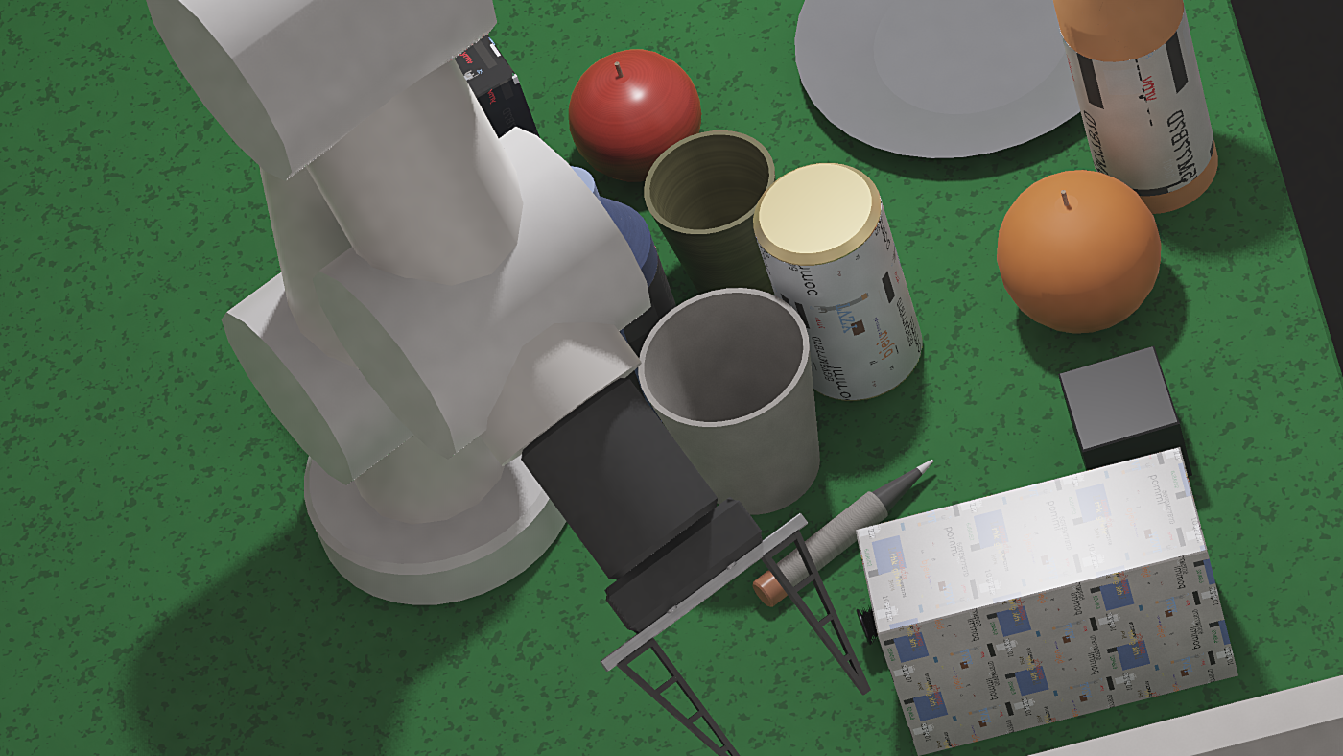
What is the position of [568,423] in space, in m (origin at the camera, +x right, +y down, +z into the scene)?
(-0.047, 0.021, 2.518)

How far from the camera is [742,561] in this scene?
253.7 centimetres

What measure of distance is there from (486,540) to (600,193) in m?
0.258

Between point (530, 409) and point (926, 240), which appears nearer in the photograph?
point (530, 409)

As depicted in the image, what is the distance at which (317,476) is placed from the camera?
286.1cm

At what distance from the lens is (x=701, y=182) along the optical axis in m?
2.907

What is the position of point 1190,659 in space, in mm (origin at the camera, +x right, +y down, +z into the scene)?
(253, 137, 2683)

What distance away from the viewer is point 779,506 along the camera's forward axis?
282.2cm

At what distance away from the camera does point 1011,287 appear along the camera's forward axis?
282.1cm

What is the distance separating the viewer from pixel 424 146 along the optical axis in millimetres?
2455

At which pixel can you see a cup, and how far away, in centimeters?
(737, 394), 284.6 centimeters

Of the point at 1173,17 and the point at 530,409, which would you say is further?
the point at 1173,17

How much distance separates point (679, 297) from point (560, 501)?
40.9cm

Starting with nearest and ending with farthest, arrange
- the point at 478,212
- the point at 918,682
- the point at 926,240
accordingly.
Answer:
the point at 478,212 < the point at 918,682 < the point at 926,240

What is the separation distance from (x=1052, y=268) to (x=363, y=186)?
18.57 inches

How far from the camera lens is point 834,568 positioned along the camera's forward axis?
2794mm

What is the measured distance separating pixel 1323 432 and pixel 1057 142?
0.250m

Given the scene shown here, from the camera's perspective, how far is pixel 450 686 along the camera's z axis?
2.803 meters

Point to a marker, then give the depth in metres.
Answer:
(837, 534), 2.788 metres
